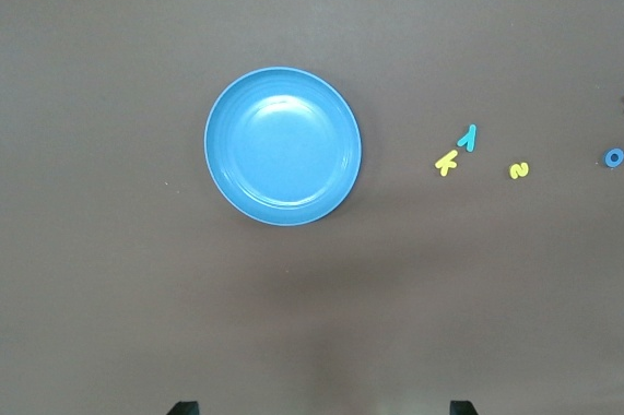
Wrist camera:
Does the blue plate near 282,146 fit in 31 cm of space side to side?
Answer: Yes
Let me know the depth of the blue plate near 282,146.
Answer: 55.3 cm
